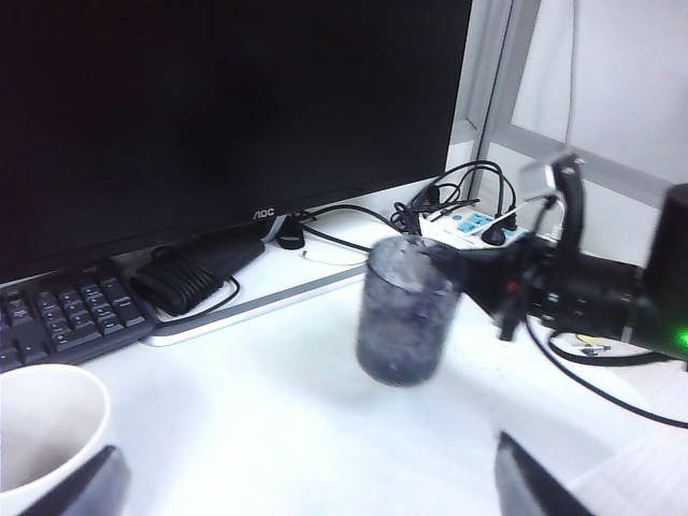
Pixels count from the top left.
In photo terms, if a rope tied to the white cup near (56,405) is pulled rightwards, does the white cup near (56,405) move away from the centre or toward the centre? Toward the centre
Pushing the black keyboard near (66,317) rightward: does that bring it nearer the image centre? Yes
